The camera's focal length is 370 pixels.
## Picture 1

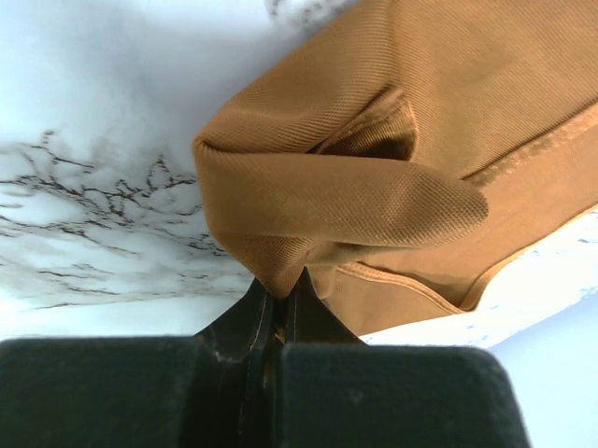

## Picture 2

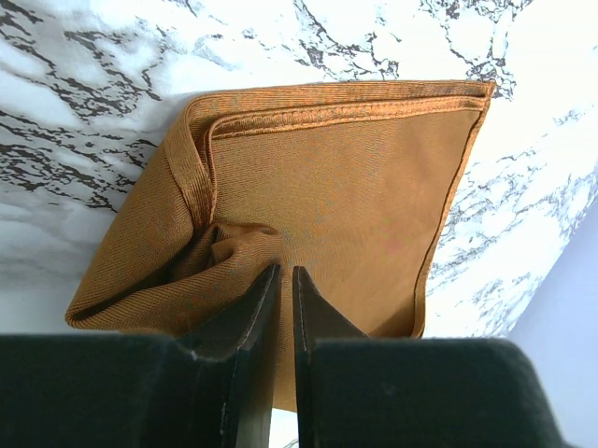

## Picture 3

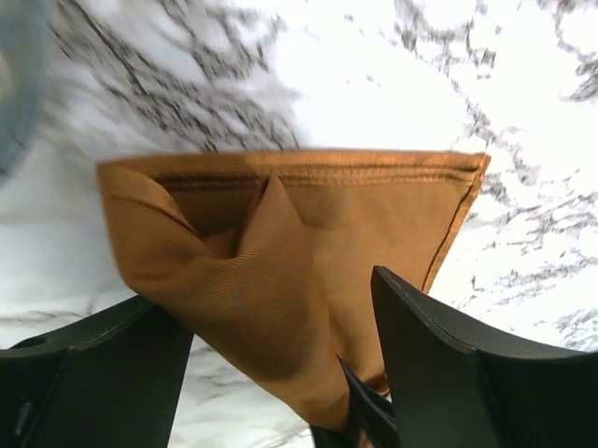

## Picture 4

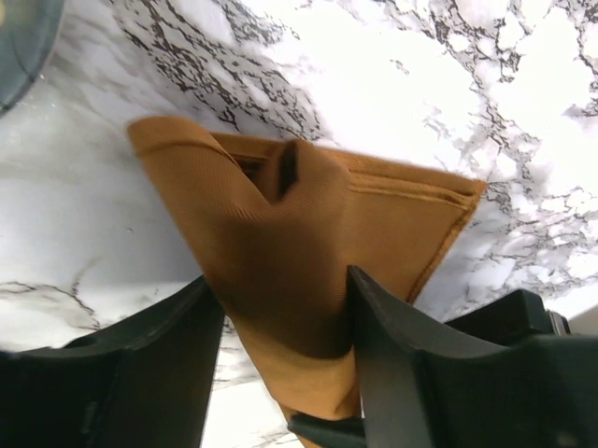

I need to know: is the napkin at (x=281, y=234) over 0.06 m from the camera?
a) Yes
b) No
a
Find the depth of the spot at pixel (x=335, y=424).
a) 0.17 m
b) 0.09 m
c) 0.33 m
a
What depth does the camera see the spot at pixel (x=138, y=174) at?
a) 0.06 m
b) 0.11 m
b
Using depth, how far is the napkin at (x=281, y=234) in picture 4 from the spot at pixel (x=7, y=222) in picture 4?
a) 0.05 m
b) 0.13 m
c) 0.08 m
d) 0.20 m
c
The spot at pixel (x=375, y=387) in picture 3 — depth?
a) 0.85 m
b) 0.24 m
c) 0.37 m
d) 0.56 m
b
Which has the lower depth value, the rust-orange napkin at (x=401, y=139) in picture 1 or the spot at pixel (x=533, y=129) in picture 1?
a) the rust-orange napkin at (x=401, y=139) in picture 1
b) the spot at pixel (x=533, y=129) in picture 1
a
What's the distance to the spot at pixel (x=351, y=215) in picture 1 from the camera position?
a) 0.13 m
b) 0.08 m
b
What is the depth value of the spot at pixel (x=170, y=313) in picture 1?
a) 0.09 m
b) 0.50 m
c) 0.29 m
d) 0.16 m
d
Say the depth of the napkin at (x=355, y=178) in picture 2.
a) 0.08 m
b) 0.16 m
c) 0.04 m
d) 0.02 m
b
